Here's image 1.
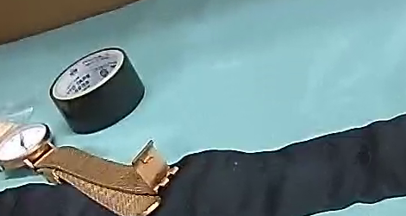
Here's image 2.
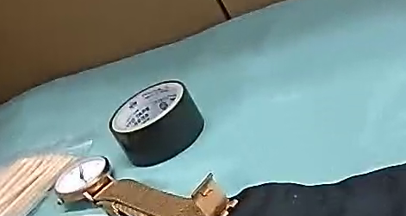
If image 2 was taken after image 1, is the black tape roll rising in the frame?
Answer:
No
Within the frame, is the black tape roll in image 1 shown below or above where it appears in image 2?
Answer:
Above
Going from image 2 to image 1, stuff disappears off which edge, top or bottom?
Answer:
Top
